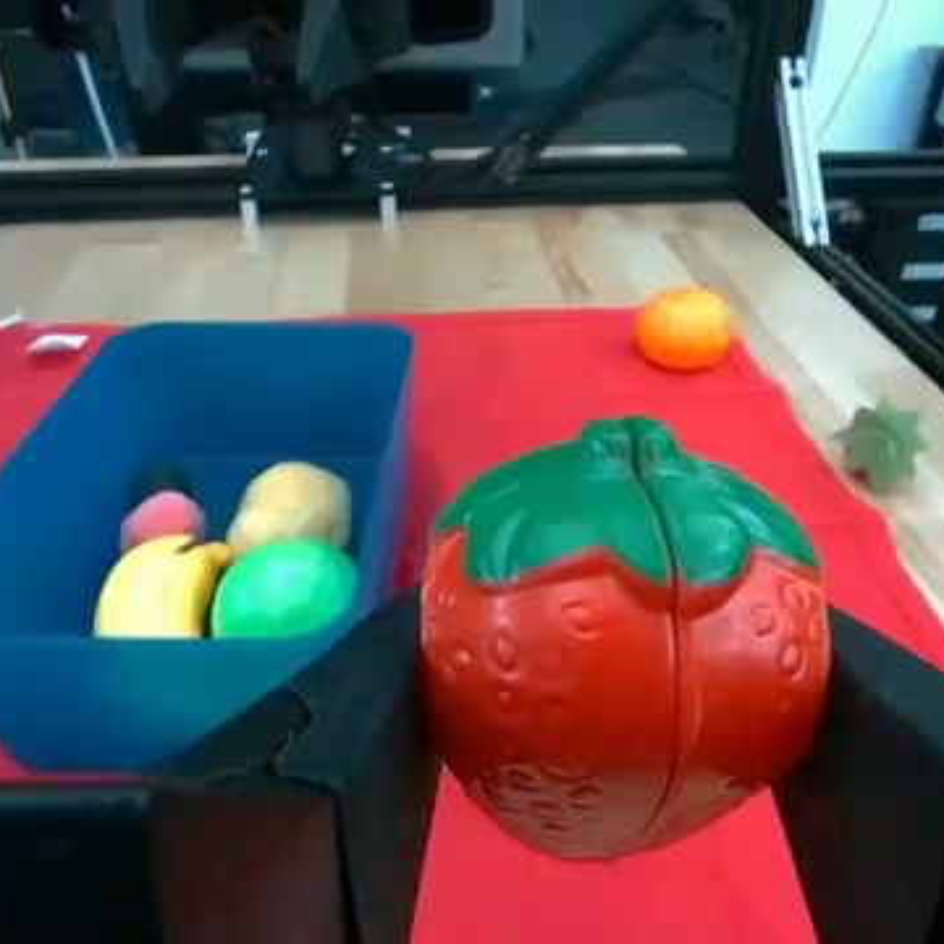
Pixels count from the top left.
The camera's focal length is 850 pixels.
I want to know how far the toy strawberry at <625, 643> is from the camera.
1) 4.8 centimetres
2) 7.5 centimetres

2

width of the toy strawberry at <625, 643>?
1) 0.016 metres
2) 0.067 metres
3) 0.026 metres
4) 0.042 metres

4

